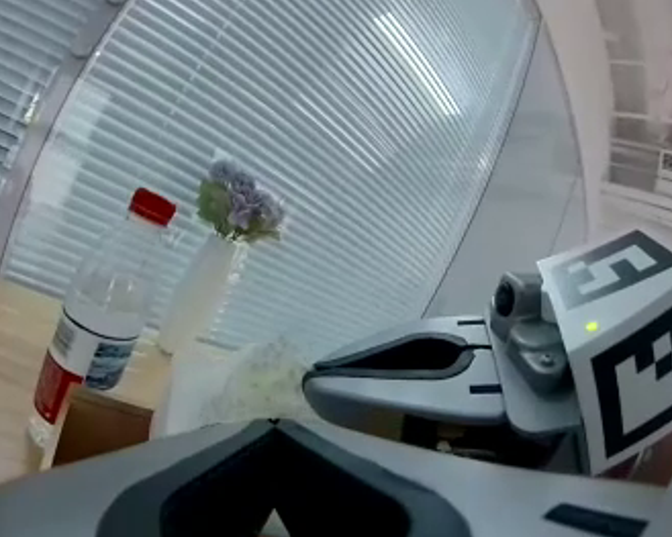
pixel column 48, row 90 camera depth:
28 cm
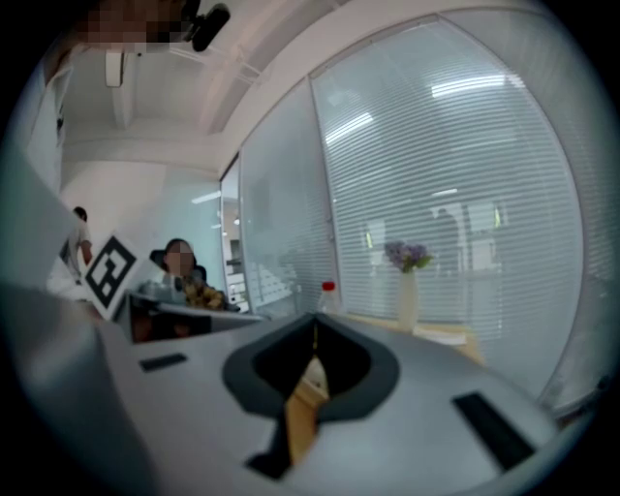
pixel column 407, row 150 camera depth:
45 cm
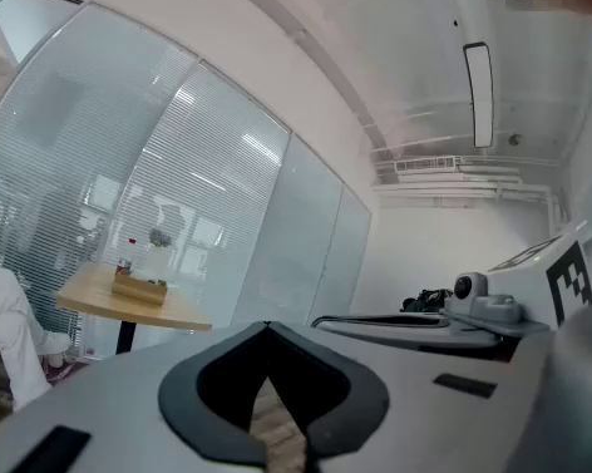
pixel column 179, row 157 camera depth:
105 cm
